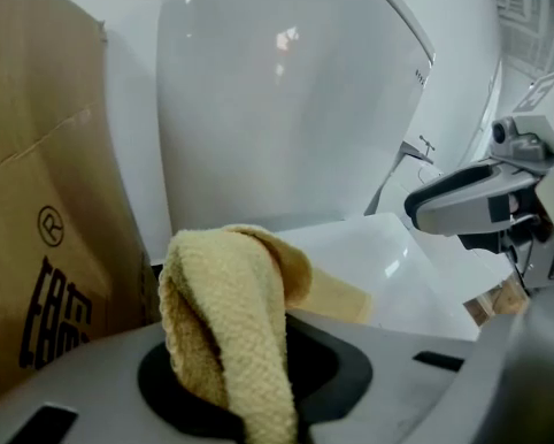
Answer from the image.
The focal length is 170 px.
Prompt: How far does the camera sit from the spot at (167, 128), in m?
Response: 0.102 meters

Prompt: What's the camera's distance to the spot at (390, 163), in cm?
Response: 27.6 centimeters

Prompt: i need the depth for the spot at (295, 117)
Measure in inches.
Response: 5.7 inches

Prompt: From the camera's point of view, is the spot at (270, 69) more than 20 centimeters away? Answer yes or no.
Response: no

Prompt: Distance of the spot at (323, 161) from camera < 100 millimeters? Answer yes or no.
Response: no

